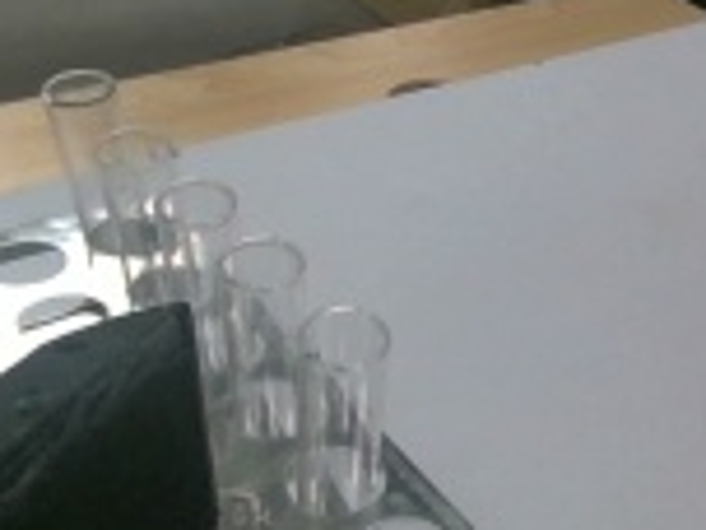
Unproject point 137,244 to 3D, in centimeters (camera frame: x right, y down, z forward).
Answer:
(-4.6, -0.4, 24.4)

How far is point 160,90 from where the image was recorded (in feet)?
1.719

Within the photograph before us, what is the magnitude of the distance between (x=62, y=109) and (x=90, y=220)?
0.031m

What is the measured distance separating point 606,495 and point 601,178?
187 mm

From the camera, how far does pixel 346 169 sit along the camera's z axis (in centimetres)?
43.4

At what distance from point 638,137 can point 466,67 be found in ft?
0.409

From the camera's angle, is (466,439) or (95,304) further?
(466,439)

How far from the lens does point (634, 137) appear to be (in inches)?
18.59

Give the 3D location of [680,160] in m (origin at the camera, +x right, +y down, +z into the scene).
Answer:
(0.152, -0.050, 0.455)

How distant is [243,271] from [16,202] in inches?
9.01

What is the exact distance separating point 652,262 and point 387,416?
0.137m

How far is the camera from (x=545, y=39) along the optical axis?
601 mm

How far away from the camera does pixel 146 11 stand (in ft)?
7.201

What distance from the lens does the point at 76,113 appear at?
0.237 m

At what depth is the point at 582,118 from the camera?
484mm

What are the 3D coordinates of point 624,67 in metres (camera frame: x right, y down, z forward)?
(0.146, -0.107, 0.533)

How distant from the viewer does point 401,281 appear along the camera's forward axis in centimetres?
37.4

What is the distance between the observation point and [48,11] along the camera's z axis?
2.161 m

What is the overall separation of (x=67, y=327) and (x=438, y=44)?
0.393 metres
